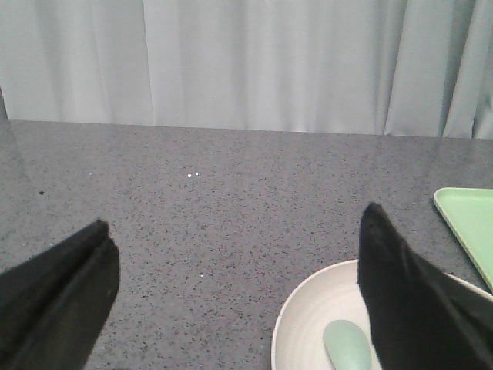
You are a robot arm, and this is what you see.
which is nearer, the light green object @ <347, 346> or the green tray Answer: light green object
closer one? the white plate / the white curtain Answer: white plate
